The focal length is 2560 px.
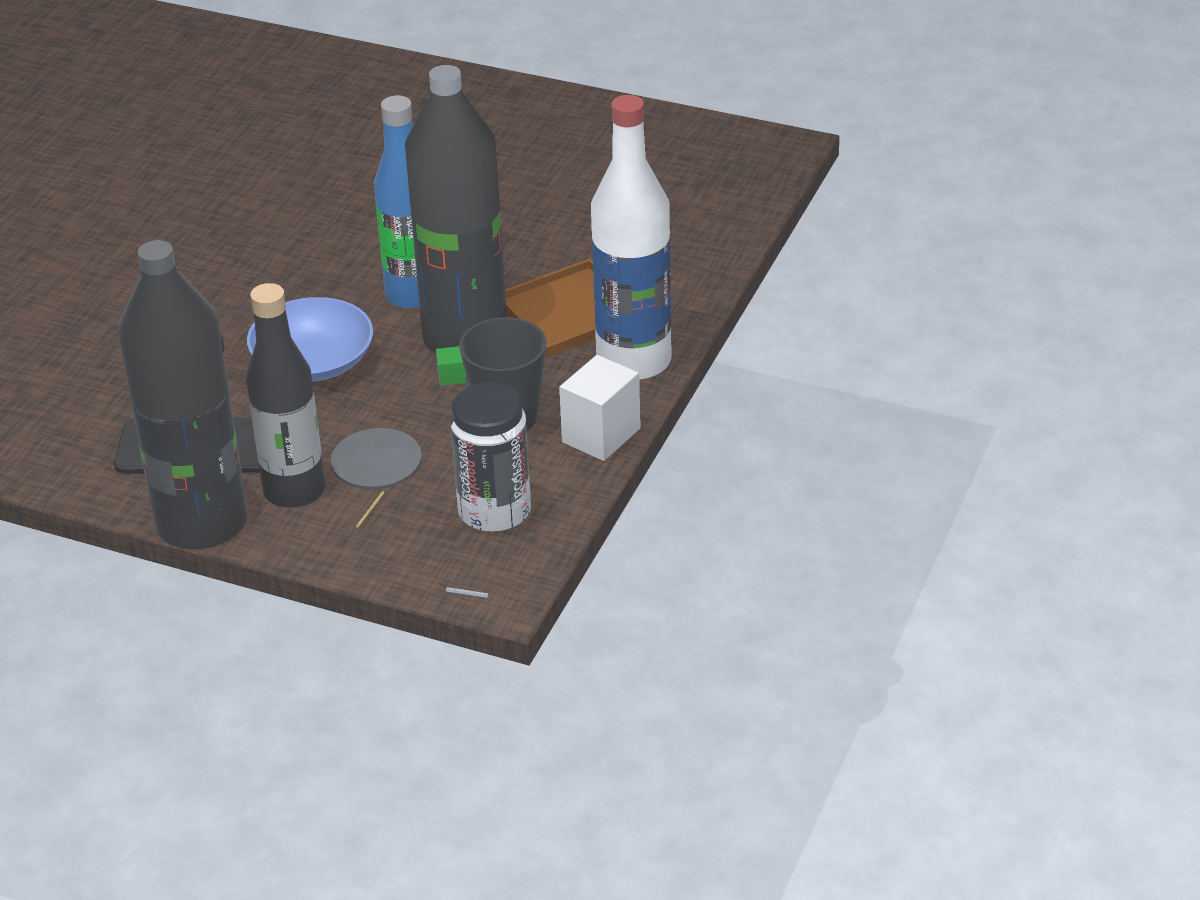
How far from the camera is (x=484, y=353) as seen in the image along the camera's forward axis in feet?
8.24

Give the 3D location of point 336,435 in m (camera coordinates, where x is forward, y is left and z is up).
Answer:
(2.513, 0.258, 0.014)

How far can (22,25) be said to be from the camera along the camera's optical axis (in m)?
3.13

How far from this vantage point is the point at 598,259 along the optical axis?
8.176ft

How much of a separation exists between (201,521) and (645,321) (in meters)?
0.48

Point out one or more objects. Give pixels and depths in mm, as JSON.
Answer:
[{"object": "bottle", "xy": [282, 407], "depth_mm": 2354}, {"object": "box", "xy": [600, 407], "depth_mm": 2429}]

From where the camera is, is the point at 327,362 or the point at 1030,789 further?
the point at 1030,789

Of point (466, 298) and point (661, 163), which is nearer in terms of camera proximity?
point (466, 298)

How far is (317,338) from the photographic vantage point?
262.7 centimetres

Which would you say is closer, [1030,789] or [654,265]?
[654,265]

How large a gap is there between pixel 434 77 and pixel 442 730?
96.0 centimetres

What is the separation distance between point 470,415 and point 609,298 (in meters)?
0.26

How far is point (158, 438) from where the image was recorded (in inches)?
90.88

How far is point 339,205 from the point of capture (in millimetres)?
2816

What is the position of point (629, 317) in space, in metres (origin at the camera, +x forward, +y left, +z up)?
(2.516, -0.029, 0.130)

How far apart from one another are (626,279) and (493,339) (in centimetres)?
14.4

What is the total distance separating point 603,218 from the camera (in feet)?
8.05

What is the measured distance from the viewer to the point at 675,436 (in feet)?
11.50
